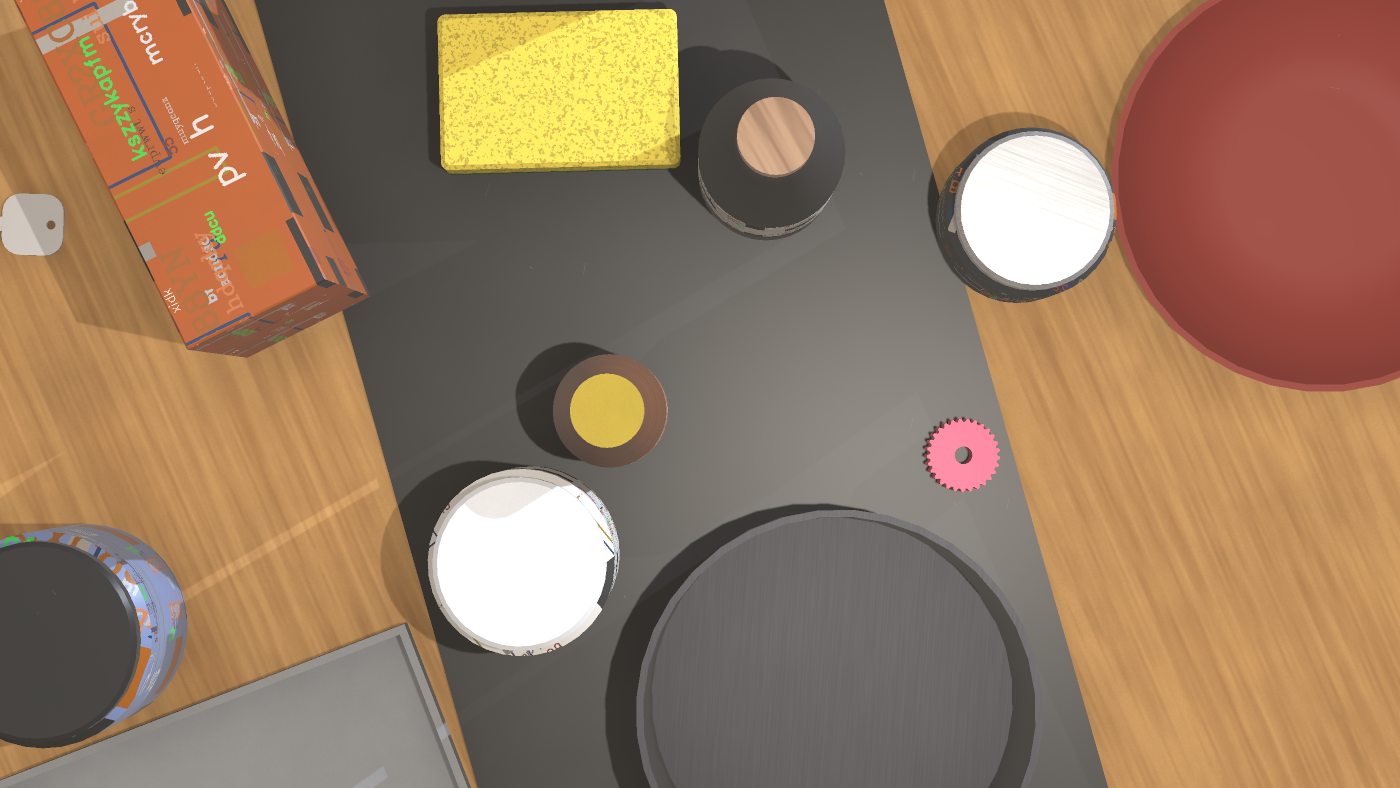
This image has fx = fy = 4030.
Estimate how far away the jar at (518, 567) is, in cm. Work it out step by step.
Actual size ≈ 8.1 cm
Edge pixels: (479, 645), (566, 473)
Apparent size = √((566 - 479)² + (645 - 473)²) = 193 px
Depth = focal length × actual size / apparent size = 4030 × 8.1 / 193 = 169.1 cm
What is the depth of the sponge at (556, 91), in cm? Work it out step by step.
Actual size ≈ 10.3 cm
Edge pixels: (439, 94), (678, 88)
Apparent size = √((678 - 439)² + (94 - 88)²) = 239 px
Depth = focal length × actual size / apparent size = 4030 × 10.3 / 239 = 173.7 cm
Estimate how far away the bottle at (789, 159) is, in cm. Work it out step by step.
Actual size ≈ 5.9 cm
Edge pixels: (698, 159), (844, 159)
Apparent size = 844 - 698 = 146 px
Depth = focal length × actual size / apparent size = 4030 × 5.9 / 146 = 162.9 cm
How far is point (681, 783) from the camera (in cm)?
177.3
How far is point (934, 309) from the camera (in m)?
1.78
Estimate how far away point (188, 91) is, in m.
1.57
